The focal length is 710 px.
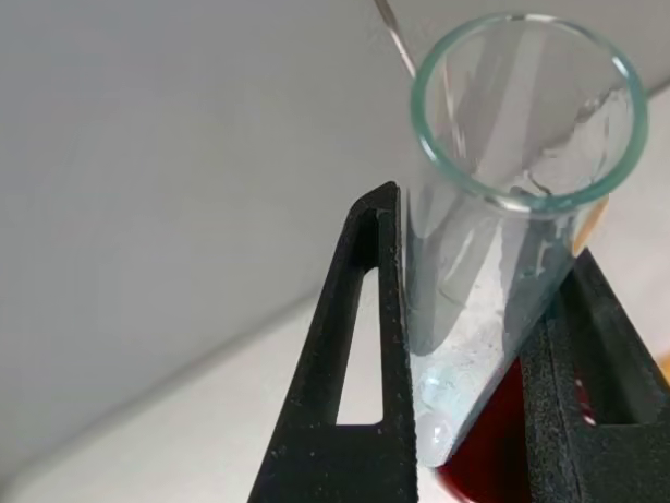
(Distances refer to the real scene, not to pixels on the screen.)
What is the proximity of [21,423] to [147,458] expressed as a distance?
0.274 ft

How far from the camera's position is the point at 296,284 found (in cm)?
46.5

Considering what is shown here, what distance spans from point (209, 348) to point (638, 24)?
0.34 m

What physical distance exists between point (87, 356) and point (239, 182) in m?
0.16

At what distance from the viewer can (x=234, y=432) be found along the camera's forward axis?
0.46 metres

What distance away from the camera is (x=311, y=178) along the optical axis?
1.316ft

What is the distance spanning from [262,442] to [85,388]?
0.12m

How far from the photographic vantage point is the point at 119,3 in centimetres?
30.0

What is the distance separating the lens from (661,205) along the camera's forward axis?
0.40m

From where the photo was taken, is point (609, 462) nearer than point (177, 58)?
Yes

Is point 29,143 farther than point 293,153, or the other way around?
point 293,153

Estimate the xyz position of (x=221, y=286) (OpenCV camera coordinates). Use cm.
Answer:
(-6.9, 2.1, 44.3)

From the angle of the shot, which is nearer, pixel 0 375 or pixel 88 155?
pixel 88 155

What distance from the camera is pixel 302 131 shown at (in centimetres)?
37.5

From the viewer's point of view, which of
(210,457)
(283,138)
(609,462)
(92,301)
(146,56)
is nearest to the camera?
(609,462)

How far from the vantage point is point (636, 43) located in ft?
1.32

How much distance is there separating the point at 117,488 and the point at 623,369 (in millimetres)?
457

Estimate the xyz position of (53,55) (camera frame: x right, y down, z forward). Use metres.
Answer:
(-0.119, -0.084, 0.307)

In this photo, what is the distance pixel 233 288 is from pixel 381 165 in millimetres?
123

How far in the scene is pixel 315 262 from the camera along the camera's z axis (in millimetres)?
455

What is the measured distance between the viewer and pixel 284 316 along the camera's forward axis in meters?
0.48

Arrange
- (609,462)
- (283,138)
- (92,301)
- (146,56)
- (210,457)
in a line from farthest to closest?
(210,457)
(92,301)
(283,138)
(146,56)
(609,462)

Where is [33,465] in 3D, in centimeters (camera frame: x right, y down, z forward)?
(-21.0, 14.9, 51.4)
